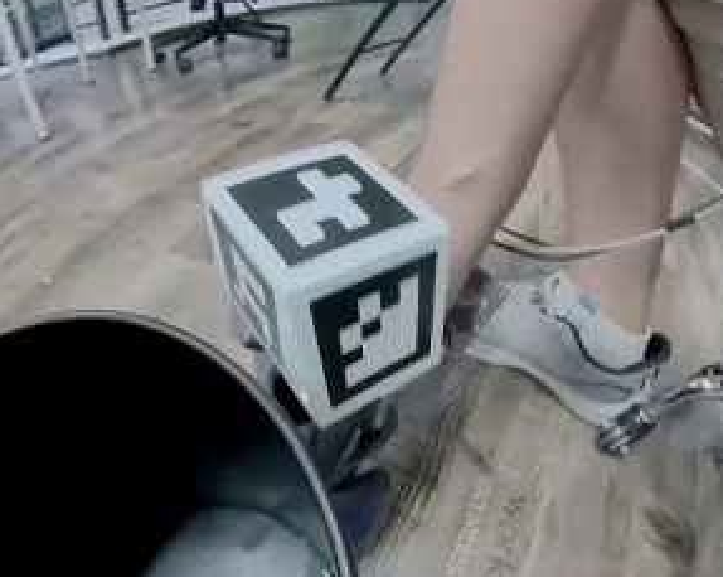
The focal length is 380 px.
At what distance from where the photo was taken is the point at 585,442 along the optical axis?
0.37 m

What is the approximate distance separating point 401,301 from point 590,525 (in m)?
0.35

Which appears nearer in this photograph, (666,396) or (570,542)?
(570,542)

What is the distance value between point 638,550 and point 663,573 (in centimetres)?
4.0

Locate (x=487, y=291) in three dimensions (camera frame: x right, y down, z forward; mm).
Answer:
(79, -1, 239)

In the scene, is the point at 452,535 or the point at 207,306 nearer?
the point at 452,535

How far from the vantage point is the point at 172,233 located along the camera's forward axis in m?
0.62

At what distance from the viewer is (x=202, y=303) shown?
0.50m

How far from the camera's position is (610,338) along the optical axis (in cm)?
34.0

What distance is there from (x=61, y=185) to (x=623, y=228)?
1071 mm

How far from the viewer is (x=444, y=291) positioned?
14.7cm

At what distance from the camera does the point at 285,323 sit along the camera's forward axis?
0.12 metres

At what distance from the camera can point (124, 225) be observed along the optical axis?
650 millimetres

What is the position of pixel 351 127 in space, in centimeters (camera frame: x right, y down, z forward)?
(-2.4, -39.8, 97.0)

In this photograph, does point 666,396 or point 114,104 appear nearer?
point 666,396

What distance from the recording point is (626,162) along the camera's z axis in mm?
294

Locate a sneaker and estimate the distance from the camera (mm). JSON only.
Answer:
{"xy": [560, 326], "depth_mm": 364}

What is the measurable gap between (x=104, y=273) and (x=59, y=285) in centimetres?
8.2
